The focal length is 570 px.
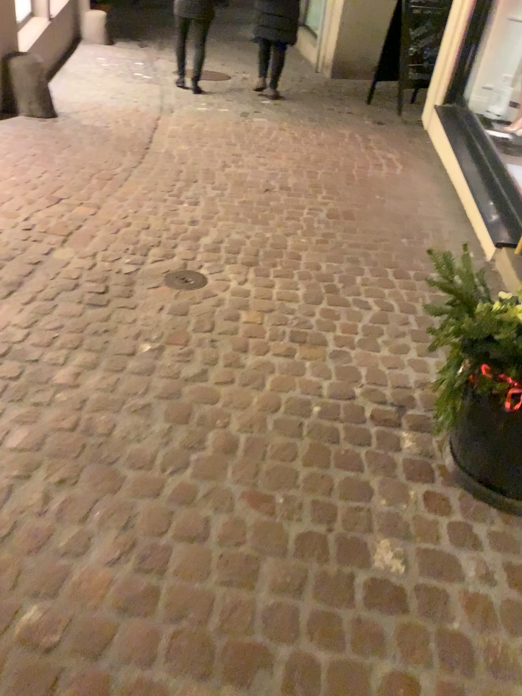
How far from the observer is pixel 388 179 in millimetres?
4309

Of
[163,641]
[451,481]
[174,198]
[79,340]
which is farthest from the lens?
[174,198]

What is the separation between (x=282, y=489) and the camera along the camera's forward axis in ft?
5.33

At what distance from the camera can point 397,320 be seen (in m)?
2.52

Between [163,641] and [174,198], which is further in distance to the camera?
[174,198]

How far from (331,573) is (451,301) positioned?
788 mm

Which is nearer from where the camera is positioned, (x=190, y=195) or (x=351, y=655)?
(x=351, y=655)

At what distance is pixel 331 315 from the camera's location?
8.21ft

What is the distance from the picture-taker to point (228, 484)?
5.31 feet

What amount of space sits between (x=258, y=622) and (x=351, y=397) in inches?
36.3

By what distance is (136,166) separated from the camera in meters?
4.03

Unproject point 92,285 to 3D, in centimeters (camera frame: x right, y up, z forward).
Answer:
(-74, 24, 252)

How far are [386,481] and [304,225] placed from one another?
6.54 ft

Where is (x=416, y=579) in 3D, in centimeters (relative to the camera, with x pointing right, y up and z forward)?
(38, -59, 142)

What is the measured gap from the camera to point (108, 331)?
2221 millimetres

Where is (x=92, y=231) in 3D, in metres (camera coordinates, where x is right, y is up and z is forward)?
(-0.88, 0.57, 3.00)

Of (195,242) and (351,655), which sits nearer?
(351,655)

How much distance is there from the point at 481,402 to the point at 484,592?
0.47 m

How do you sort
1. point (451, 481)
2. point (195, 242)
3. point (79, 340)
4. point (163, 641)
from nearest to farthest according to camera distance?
1. point (163, 641)
2. point (451, 481)
3. point (79, 340)
4. point (195, 242)

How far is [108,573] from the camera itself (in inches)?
52.9

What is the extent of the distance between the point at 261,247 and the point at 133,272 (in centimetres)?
72

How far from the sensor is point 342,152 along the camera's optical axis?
4.84 m

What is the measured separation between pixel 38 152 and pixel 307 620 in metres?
3.68
